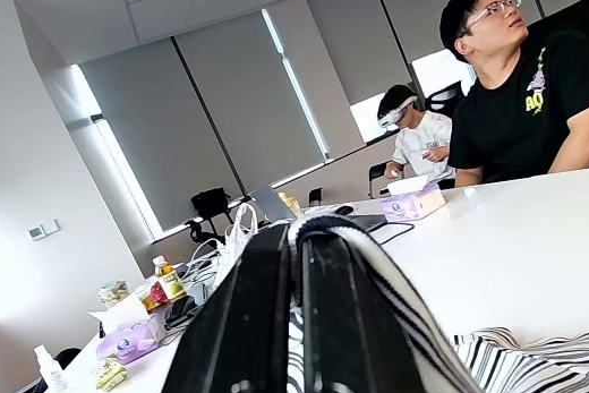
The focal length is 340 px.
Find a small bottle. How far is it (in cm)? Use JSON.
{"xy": [50, 370], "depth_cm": 71.5}
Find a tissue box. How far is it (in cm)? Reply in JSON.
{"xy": [129, 341], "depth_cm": 74.8}
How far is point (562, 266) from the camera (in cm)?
39.1
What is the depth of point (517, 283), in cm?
39.6
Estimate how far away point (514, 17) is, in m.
0.936
